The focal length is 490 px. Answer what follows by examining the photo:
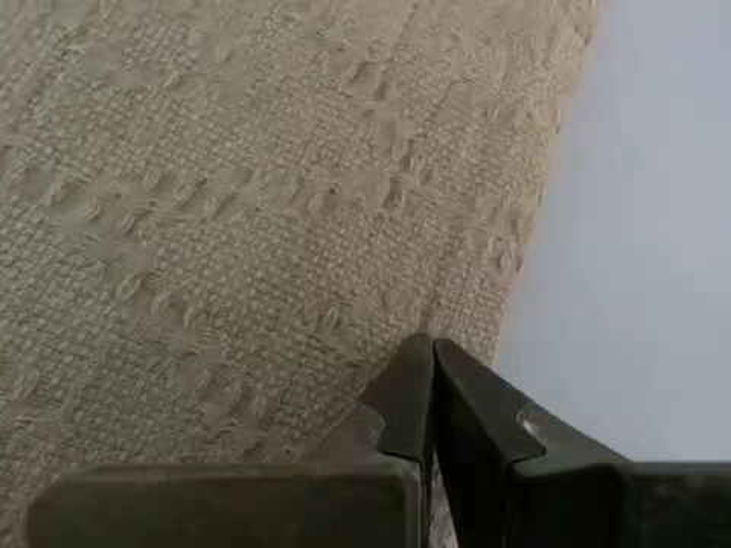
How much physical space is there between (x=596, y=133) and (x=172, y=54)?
0.372ft

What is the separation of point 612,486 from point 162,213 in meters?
0.101

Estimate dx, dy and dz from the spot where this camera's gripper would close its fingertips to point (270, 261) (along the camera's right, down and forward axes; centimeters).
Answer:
(-3.5, -2.3, 0.4)

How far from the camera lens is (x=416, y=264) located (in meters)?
0.120

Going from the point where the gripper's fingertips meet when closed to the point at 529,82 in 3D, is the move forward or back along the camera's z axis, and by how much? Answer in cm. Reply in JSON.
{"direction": "forward", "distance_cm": 2.9}

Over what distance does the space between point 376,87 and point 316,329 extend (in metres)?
0.064

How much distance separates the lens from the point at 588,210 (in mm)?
133

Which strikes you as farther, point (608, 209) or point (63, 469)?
point (608, 209)

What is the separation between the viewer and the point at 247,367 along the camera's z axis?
0.107m

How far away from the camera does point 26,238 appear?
10.2 centimetres

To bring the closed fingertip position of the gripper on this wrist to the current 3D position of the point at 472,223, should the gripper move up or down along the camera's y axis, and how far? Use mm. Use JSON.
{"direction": "up", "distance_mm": 33}

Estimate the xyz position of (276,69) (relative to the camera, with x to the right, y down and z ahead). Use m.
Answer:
(-0.022, -0.050, 0.122)

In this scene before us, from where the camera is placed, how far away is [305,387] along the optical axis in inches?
4.29

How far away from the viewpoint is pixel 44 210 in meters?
0.104

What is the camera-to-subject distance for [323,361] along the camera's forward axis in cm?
11.1

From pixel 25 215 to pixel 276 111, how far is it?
0.190ft

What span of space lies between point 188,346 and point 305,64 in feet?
0.242

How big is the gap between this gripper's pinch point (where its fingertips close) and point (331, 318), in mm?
24

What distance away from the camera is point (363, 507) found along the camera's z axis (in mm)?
36

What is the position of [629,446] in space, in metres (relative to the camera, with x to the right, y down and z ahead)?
(0.070, 0.046, 0.127)

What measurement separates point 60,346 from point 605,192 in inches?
5.45

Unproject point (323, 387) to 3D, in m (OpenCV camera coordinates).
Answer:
(-0.009, 0.025, 0.110)

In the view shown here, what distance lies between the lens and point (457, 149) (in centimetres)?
12.9
